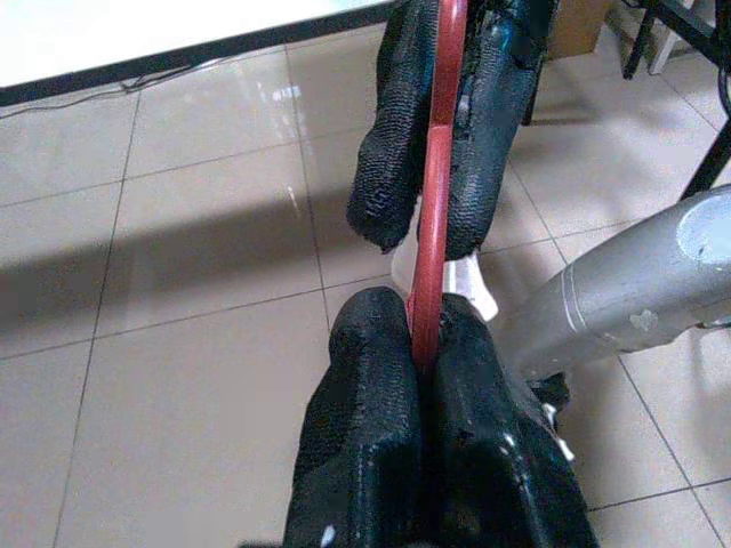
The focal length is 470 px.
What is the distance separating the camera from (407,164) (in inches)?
3.70

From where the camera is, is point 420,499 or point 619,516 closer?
point 420,499

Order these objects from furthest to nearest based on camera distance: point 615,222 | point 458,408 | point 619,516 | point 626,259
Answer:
point 615,222, point 619,516, point 626,259, point 458,408

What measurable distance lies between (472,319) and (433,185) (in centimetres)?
2.4

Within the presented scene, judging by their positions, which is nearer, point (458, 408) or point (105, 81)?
point (458, 408)

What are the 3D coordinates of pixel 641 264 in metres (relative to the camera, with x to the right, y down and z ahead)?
(0.211, -0.007, 0.355)

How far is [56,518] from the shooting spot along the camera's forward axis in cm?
83.5

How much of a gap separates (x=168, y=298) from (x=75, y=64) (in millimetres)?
761

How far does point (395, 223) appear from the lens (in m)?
0.098

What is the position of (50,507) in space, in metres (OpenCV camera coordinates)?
(-0.577, 0.429, 0.848)

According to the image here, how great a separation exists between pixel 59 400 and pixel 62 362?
0.290 feet

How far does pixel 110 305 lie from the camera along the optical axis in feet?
3.511

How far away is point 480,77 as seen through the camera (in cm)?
9.8

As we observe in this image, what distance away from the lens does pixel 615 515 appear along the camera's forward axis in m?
0.736

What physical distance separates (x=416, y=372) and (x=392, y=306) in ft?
0.045

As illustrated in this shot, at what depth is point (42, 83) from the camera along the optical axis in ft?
1.192

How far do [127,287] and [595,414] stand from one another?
1.032 metres

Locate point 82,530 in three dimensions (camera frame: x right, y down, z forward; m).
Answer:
(-0.501, 0.455, 0.818)

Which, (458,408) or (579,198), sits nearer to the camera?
(458,408)

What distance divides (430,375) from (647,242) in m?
0.348

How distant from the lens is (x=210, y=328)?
3.278 ft

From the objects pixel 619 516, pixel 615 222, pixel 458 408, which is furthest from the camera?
pixel 615 222

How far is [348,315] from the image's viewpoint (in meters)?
0.082
